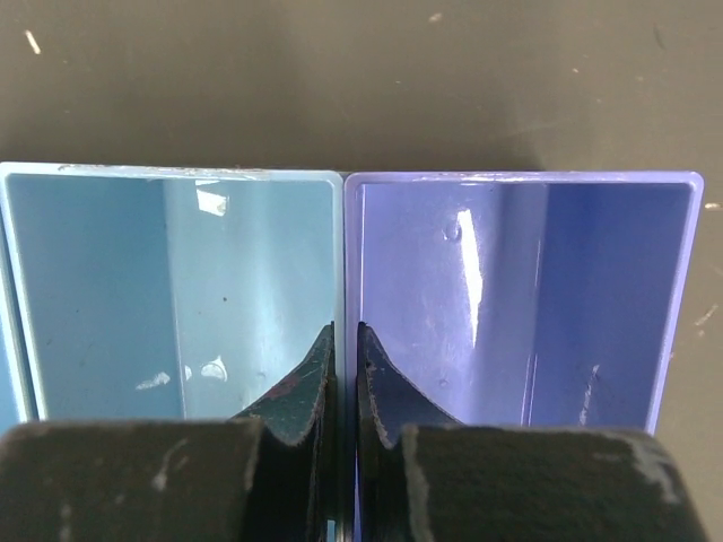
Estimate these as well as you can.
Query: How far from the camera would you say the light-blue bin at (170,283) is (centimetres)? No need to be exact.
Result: 17 cm.
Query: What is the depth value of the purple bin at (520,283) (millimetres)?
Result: 168 mm.
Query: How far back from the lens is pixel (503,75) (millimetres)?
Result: 151 mm.
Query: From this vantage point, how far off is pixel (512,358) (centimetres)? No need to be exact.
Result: 18 cm.
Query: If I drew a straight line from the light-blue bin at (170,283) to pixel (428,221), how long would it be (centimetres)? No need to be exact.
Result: 10 cm.
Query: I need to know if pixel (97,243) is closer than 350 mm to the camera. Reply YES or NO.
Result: YES.
